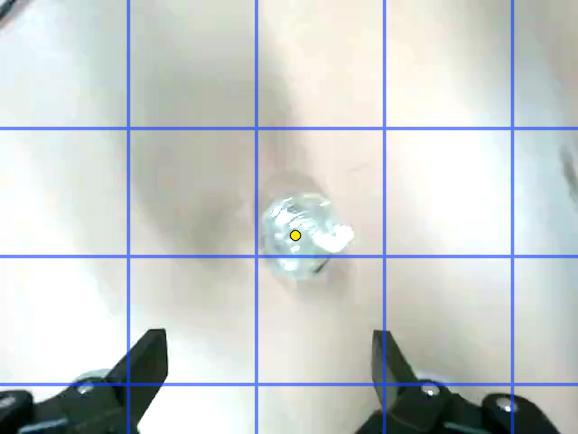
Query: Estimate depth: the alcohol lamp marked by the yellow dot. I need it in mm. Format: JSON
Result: {"result_mm": 358}
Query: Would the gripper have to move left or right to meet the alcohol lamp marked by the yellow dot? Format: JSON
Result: {"result": "right"}
